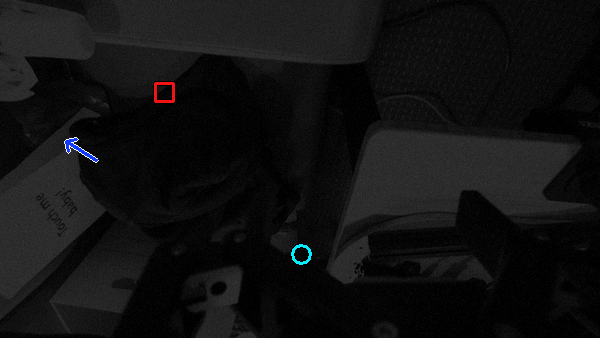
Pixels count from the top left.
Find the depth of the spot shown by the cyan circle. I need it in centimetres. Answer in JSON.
{"value_cm": 10.0}
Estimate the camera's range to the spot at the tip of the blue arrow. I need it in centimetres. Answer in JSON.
{"value_cm": 60.2}
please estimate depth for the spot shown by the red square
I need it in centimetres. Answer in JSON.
{"value_cm": 58.1}
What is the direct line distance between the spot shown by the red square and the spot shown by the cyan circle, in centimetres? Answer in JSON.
{"value_cm": 55.6}
